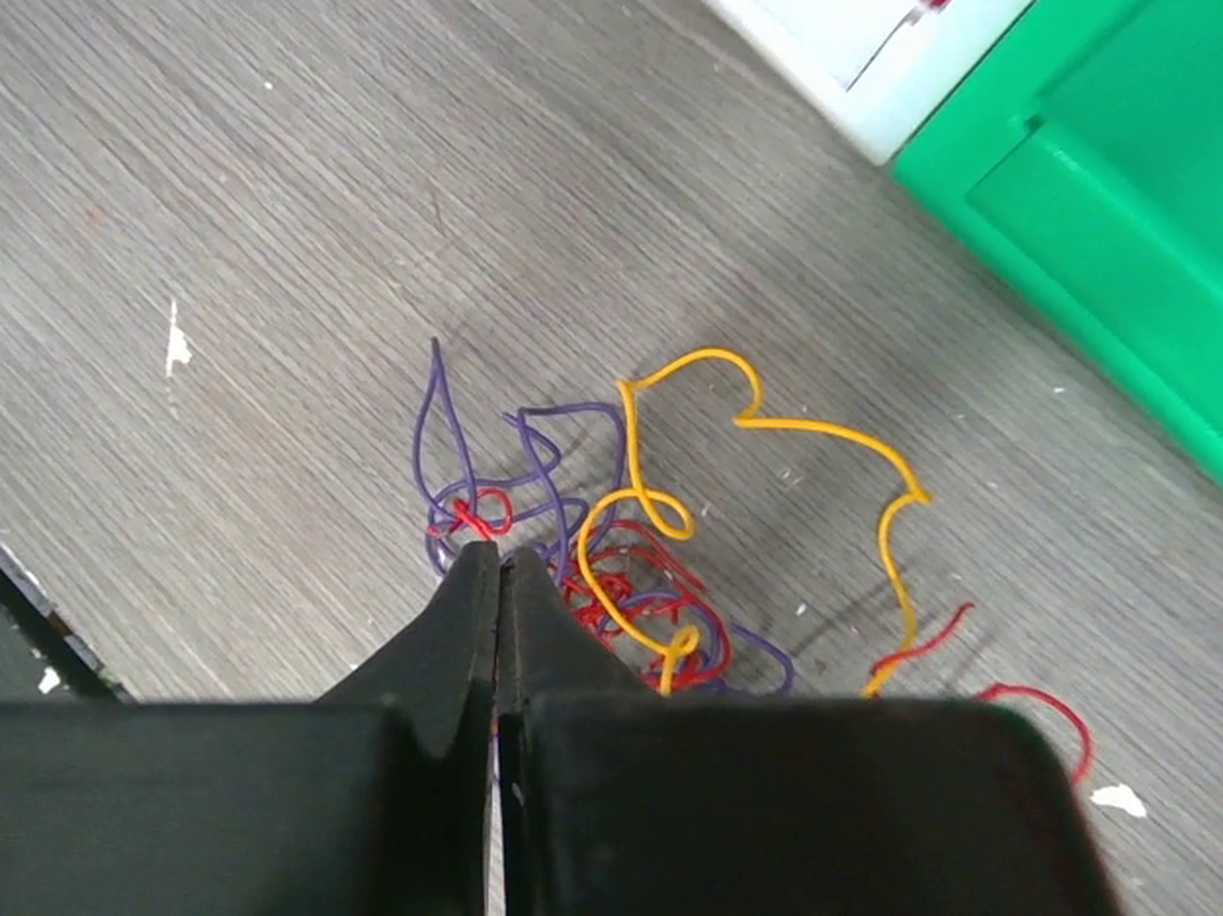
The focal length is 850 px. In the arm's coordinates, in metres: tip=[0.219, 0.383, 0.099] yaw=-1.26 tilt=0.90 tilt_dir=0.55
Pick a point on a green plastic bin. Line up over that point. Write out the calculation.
Green plastic bin: at (1204, 166)
Where the gripper would land: (582, 527)
Error right in the picture ≈ 0.139 m
Error up in the picture ≈ 0.082 m
Picture right, in the arm's axes = (cos(yaw), sin(yaw)) = (cos(-1.26), sin(-1.26)) = (0.306, -0.952)
Picture up, in the arm's axes = (-sin(yaw), cos(yaw)) = (0.952, 0.306)
Move = error right × picture right + error up × picture up = 0.139 × (0.306, -0.952) + 0.082 × (0.952, 0.306) = (0.121, -0.107) m
Goal = tip + move = (0.219, 0.383) + (0.121, -0.107) = (0.340, 0.276) m
Length of the move = √(0.121² + (-0.107)²) = 0.162 m
Lined up to begin with (within 0.02 m)? 0.162 ≥ 0.02, so no
